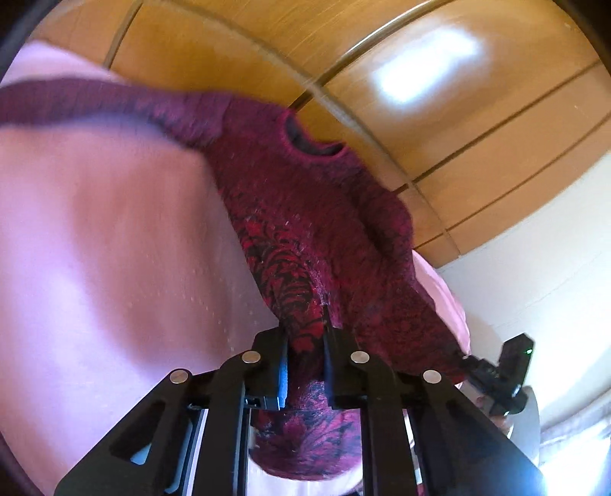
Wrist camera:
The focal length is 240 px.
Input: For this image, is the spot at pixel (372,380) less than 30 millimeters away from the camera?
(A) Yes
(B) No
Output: (B) No
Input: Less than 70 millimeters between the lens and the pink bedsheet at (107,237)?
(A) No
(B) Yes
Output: (A) No
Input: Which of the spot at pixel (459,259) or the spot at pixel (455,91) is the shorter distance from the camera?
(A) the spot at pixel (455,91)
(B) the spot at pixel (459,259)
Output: (A) the spot at pixel (455,91)
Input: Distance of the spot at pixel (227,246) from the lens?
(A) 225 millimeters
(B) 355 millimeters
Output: (A) 225 millimeters
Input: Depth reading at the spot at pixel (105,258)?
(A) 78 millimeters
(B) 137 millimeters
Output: (B) 137 millimeters
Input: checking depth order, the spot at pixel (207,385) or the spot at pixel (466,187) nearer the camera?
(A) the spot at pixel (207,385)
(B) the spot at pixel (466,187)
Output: (A) the spot at pixel (207,385)
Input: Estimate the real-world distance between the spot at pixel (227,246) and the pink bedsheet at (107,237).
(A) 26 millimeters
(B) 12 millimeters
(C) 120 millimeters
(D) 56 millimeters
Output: (C) 120 millimeters
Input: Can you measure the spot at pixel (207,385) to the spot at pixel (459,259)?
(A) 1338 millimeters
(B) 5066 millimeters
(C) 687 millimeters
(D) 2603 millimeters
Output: (A) 1338 millimeters
